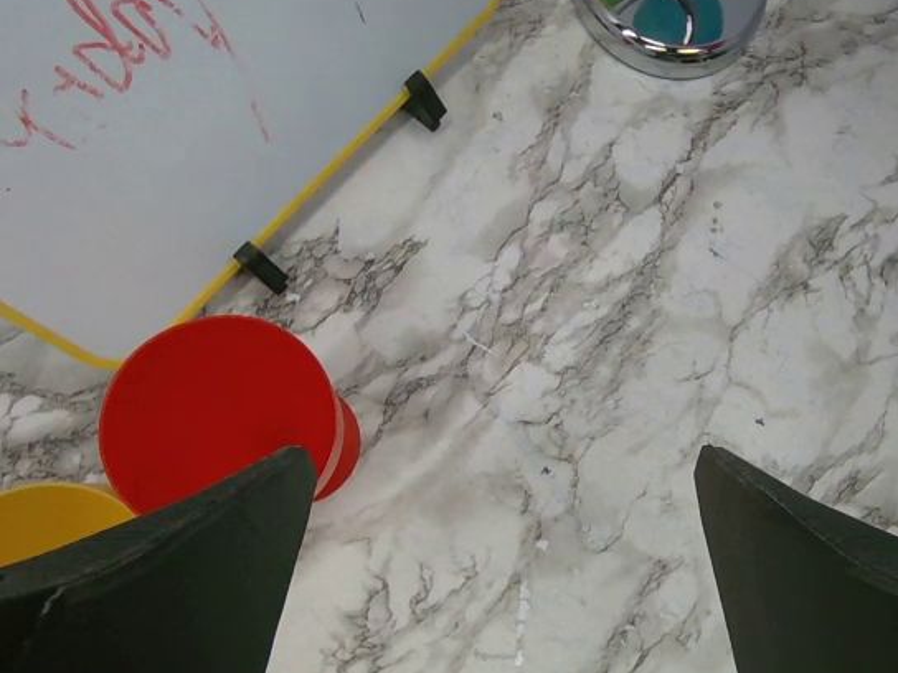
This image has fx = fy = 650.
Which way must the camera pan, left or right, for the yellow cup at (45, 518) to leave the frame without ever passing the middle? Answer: right
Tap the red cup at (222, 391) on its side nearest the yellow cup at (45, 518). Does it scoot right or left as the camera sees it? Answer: right
